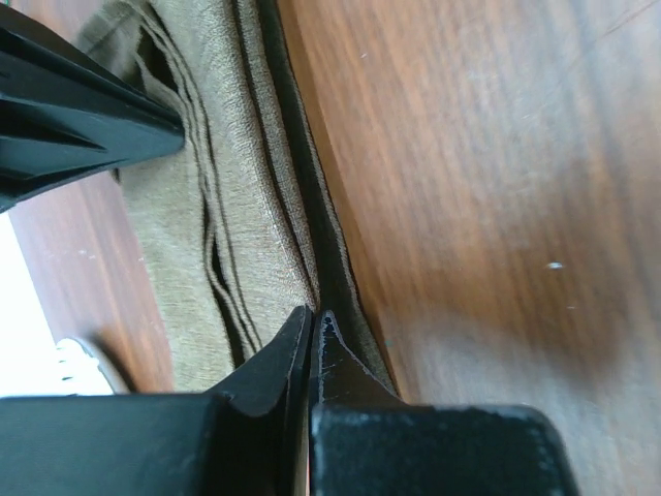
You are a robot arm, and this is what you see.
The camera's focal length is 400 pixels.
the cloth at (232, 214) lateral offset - left: 4 cm
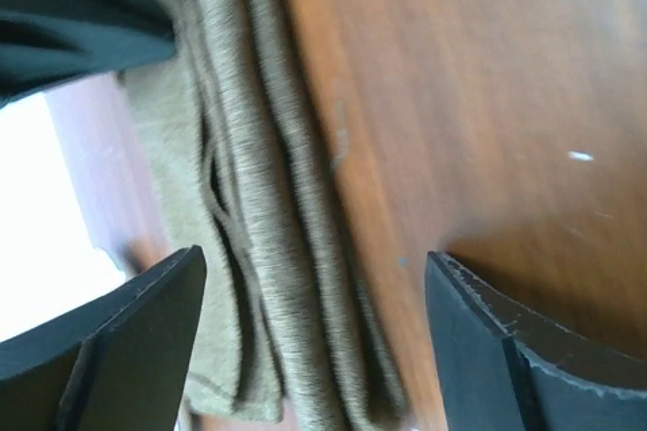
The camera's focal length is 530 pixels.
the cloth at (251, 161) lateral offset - left: 2 cm
